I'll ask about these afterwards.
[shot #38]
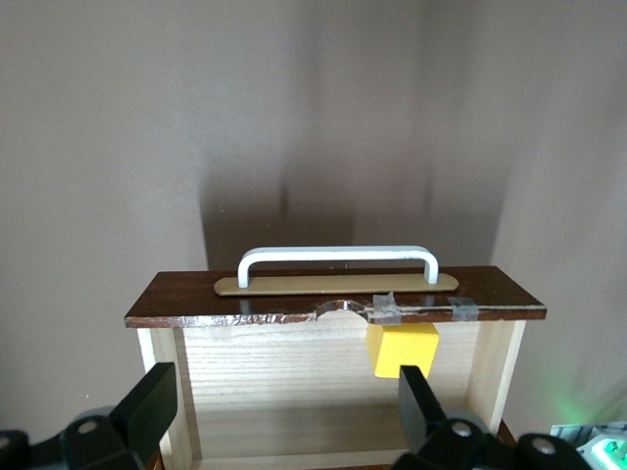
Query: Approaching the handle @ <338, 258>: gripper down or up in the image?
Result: up
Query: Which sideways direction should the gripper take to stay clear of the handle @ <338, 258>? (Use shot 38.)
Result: left
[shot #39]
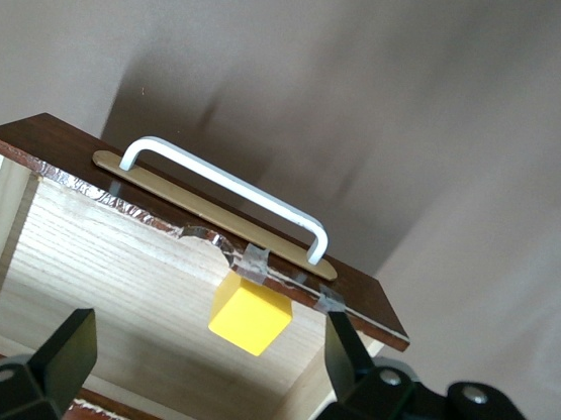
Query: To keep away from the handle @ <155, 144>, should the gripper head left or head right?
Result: right
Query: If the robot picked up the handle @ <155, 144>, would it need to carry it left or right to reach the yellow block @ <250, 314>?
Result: right
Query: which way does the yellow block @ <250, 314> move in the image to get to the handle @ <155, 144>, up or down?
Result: up
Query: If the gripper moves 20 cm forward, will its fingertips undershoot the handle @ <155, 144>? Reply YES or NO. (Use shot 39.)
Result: NO
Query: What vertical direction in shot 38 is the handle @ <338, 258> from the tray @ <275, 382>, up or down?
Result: up
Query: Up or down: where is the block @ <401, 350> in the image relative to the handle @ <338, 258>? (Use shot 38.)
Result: down
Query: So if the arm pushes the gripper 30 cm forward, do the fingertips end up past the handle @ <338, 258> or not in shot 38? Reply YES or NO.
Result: YES
